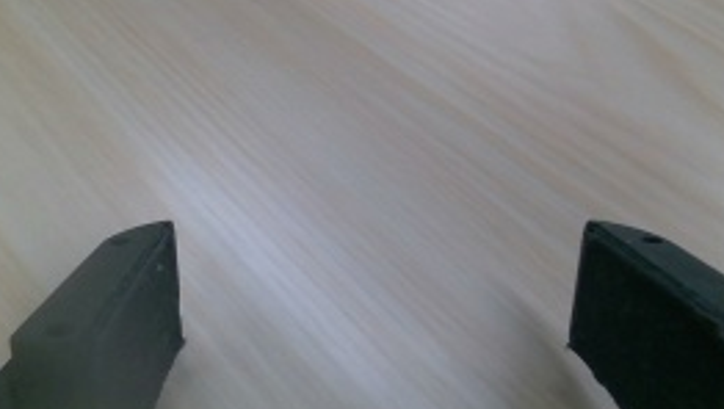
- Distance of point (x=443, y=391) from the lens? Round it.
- 11 cm, roughly.
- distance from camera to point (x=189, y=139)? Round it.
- Roughly 13 cm from the viewpoint.
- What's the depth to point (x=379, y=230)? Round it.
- Maybe 13 cm.
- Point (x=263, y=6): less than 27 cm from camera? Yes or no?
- Yes
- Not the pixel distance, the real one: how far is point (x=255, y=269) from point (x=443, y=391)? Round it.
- Best guess: 4 cm.
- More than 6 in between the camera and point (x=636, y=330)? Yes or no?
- No
